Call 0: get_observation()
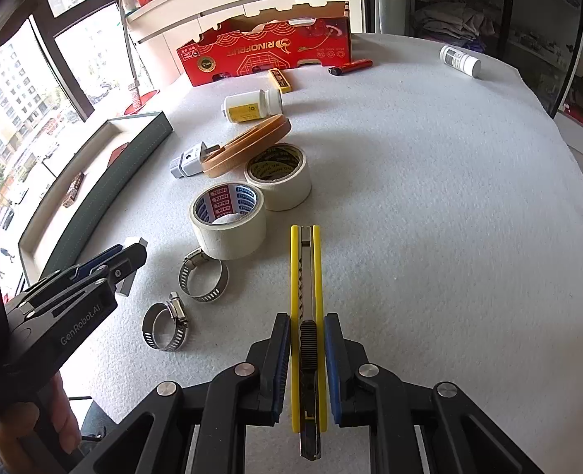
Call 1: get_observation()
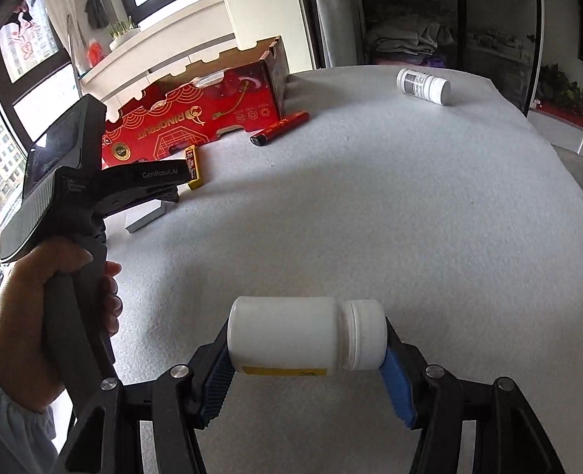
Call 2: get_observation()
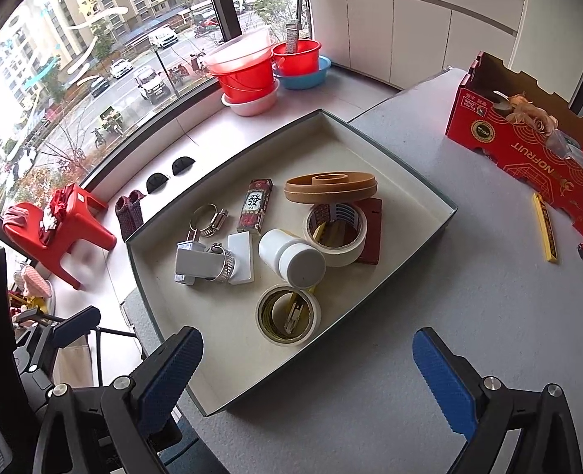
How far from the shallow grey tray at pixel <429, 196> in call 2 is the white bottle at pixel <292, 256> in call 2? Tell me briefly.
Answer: Around 6.2 in, point to point.
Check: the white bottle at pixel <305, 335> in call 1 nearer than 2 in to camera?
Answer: no
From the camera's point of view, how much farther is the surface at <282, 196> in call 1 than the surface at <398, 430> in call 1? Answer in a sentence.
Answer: The surface at <282, 196> in call 1 sits 4.7 in further back.
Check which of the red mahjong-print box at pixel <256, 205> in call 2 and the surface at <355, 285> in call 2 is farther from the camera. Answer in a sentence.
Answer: The red mahjong-print box at pixel <256, 205> in call 2 is the more distant one.
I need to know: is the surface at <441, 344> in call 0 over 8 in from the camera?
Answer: no
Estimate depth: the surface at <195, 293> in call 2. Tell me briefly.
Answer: Roughly 9.4 in.
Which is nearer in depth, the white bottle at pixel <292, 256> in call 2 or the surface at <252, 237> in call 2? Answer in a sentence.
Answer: The white bottle at pixel <292, 256> in call 2 is in front.
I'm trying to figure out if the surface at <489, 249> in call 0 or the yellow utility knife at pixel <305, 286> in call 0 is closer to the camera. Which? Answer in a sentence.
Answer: The yellow utility knife at pixel <305, 286> in call 0 is closest.
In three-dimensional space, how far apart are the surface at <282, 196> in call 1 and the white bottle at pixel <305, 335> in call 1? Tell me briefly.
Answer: About 5.5 in.
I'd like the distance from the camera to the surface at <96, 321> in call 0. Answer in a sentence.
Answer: That's 3.9 in.
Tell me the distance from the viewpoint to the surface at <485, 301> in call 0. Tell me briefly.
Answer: Somewhere near 5.2 in.
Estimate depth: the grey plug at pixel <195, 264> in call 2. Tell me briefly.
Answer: 8.8 in or so.
